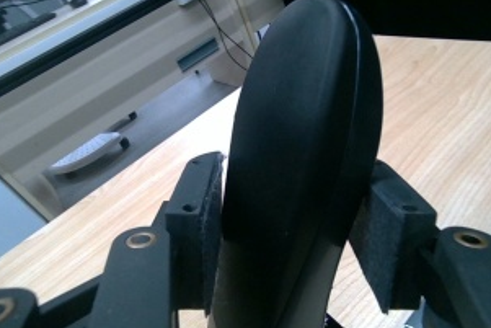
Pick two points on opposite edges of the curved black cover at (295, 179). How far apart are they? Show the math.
True size: about 3.6 cm
Edge pixels: (228, 168), (366, 191)
Size in pixels = sqrt((366 - 228)^2 + (191 - 168)^2) = 140 px
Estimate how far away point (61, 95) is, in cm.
130.9
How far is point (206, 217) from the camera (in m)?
0.08
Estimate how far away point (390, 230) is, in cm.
7.7
